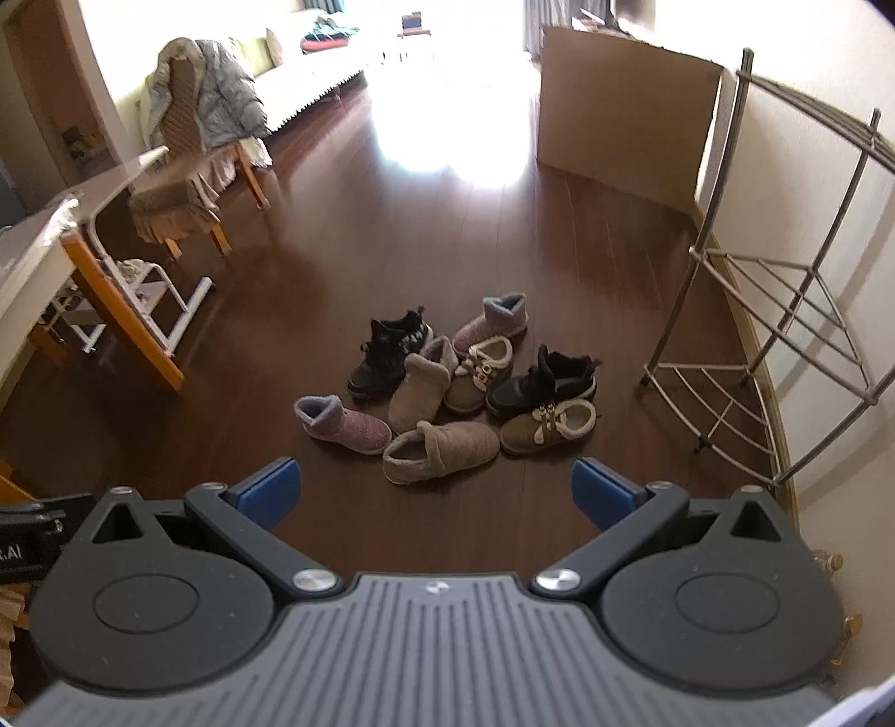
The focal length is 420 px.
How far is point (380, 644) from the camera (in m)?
0.044
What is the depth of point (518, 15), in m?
2.968
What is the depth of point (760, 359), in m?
0.917
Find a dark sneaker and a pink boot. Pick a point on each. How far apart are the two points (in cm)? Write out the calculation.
Dark sneaker: pixel (392, 341), depth ≈ 107.0 cm
Pink boot: pixel (324, 418), depth ≈ 96.5 cm
Offset across the image ≈ 24.2 cm
Depth offset = 107.0 - 96.5 = 10.5 cm
Total distance = √(offset across the image² + depth offset²) = √(24.2² + 10.5²) = 26.4 cm
